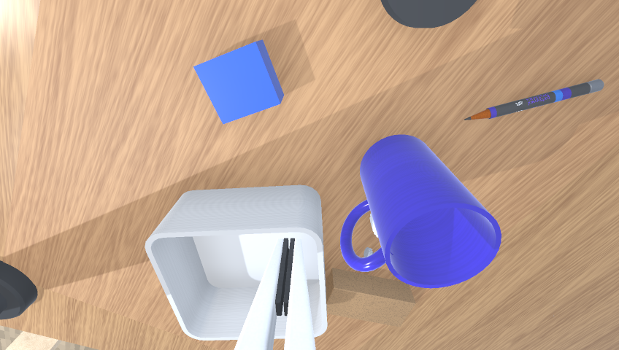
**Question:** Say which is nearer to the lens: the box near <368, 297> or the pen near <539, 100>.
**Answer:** pen

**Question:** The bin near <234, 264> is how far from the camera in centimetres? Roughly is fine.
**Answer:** 32

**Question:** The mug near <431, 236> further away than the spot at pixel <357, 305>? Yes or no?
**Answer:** no

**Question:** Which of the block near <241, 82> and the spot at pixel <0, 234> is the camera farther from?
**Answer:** spot at pixel <0, 234>

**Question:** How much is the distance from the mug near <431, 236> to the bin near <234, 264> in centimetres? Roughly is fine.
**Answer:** 21

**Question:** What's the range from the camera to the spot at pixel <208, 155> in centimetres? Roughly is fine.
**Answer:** 26

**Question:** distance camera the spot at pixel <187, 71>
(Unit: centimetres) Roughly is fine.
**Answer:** 22

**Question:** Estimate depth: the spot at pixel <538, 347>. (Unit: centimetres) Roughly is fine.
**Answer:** 39

